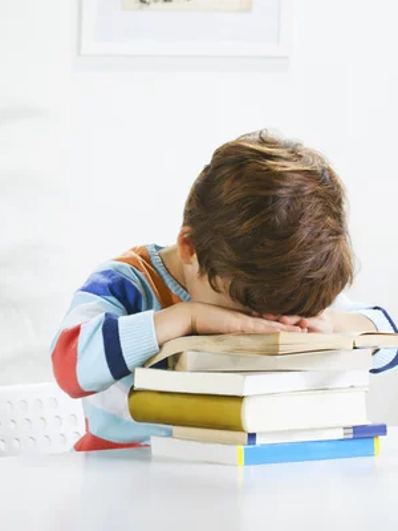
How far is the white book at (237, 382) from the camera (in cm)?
212.2
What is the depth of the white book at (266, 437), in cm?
213.1
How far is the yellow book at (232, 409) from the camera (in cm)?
212.1
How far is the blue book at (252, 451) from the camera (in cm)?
212.3
